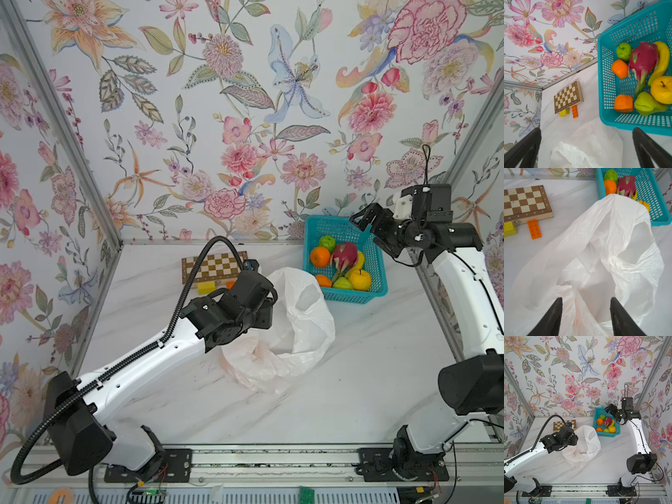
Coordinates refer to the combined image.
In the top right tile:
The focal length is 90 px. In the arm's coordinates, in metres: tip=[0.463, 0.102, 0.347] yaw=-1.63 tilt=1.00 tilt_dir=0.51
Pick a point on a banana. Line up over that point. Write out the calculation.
Banana: pixel (662, 61)
Where the gripper would land: (639, 119)
Error right in the image ≈ 0.091 m
Error up in the image ≈ 0.170 m
Image right, in the arm's axes = (cos(yaw), sin(yaw)) = (cos(-1.63), sin(-1.63)) = (-0.059, -0.998)
Image up, in the arm's axes = (-sin(yaw), cos(yaw)) = (0.998, -0.059)
Move = error right × image right + error up × image up = 0.091 × (-0.059, -0.998) + 0.170 × (0.998, -0.059) = (0.164, -0.101) m
Goal = tip + move = (0.463, 0.102) + (0.164, -0.101) = (0.627, 0.001) m
Distance to move = √(0.164² + (-0.101)²) = 0.193 m
Lined up already (within 0.02 m)? 0.193 ≥ 0.02, so no
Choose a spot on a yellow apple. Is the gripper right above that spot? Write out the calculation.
Yellow apple: pixel (666, 90)
Where the gripper would land: (639, 119)
Error right in the image ≈ 0.081 m
Error up in the image ≈ 0.075 m
Image right, in the arm's axes = (cos(yaw), sin(yaw)) = (cos(-1.63), sin(-1.63)) = (-0.059, -0.998)
Image up, in the arm's axes = (-sin(yaw), cos(yaw)) = (0.998, -0.059)
Move = error right × image right + error up × image up = 0.081 × (-0.059, -0.998) + 0.075 × (0.998, -0.059) = (0.070, -0.085) m
Goal = tip + move = (0.463, 0.102) + (0.070, -0.085) = (0.533, 0.017) m
Distance to move = √(0.070² + (-0.085)²) = 0.110 m
Lined up (within 0.02 m)? 0.110 ≥ 0.02, so no
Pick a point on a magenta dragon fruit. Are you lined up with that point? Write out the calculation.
Magenta dragon fruit: pixel (643, 58)
Where the gripper would land: (639, 119)
Error right in the image ≈ 0.045 m
Error up in the image ≈ 0.177 m
Image right, in the arm's axes = (cos(yaw), sin(yaw)) = (cos(-1.63), sin(-1.63)) = (-0.059, -0.998)
Image up, in the arm's axes = (-sin(yaw), cos(yaw)) = (0.998, -0.059)
Move = error right × image right + error up × image up = 0.045 × (-0.059, -0.998) + 0.177 × (0.998, -0.059) = (0.174, -0.055) m
Goal = tip + move = (0.463, 0.102) + (0.174, -0.055) = (0.637, 0.047) m
Distance to move = √(0.174² + (-0.055)²) = 0.182 m
Lined up (within 0.02 m)? 0.182 ≥ 0.02, so no
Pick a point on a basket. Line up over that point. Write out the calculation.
Basket: pixel (658, 131)
Where the gripper would land: (639, 119)
Error right in the image ≈ 0.044 m
Error up in the image ≈ -0.021 m
Image right, in the arm's axes = (cos(yaw), sin(yaw)) = (cos(-1.63), sin(-1.63)) = (-0.059, -0.998)
Image up, in the arm's axes = (-sin(yaw), cos(yaw)) = (0.998, -0.059)
Move = error right × image right + error up × image up = 0.044 × (-0.059, -0.998) + (-0.021) × (0.998, -0.059) = (-0.024, -0.043) m
Goal = tip + move = (0.463, 0.102) + (-0.024, -0.043) = (0.439, 0.059) m
Distance to move = √((-0.024)² + (-0.043)²) = 0.049 m
Lined up already (within 0.02 m)? 0.049 ≥ 0.02, so no
